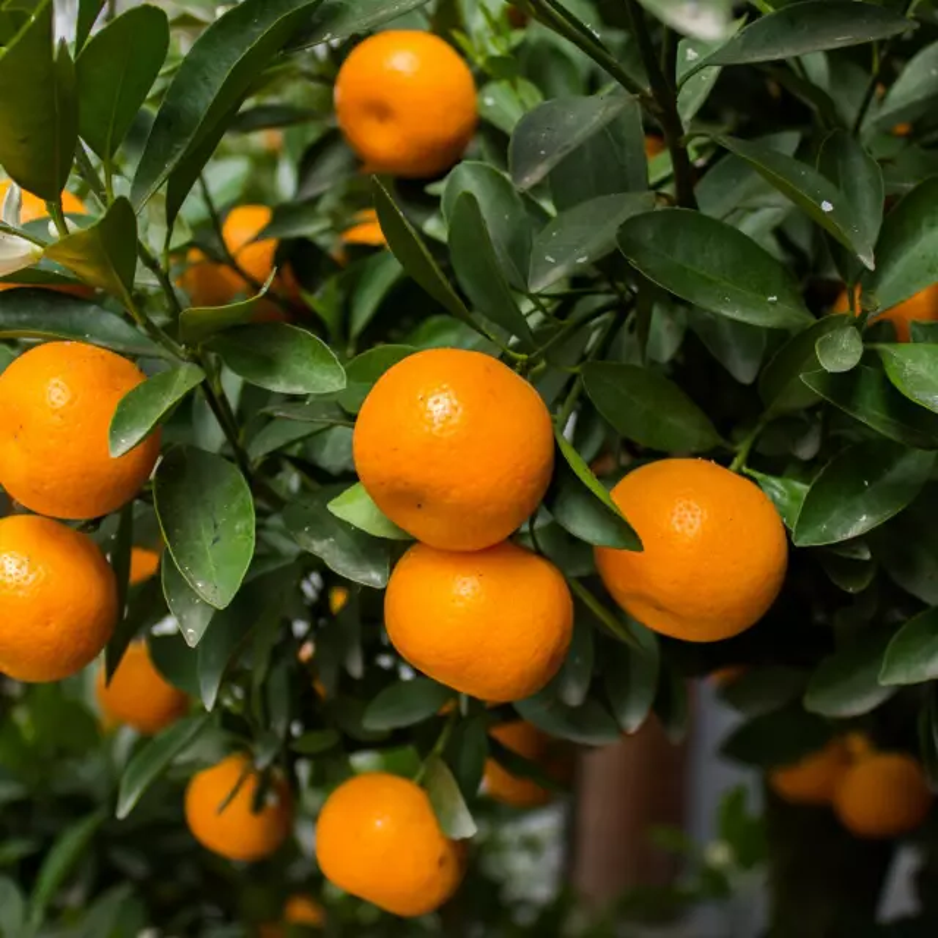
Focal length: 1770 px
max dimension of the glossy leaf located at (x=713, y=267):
2 in
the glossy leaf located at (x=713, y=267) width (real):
1 in
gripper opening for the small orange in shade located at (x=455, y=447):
2 in
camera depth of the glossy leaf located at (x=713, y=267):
20 in
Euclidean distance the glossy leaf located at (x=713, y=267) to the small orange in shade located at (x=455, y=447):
4 in
